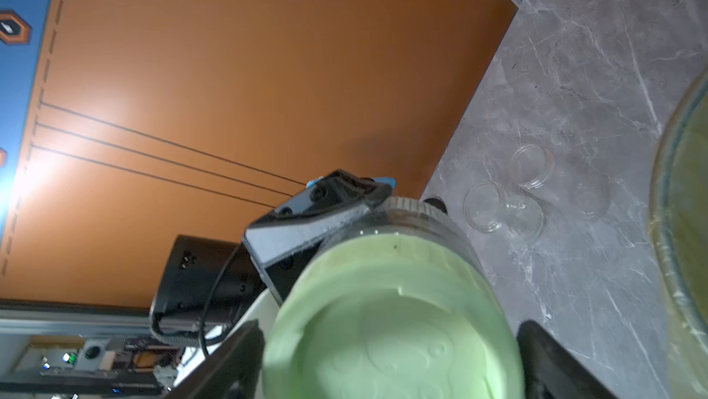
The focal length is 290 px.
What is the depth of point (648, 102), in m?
0.42
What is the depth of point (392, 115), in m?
0.71
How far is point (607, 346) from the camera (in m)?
0.38
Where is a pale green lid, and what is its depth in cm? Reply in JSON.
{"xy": [390, 354], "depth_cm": 8.8}
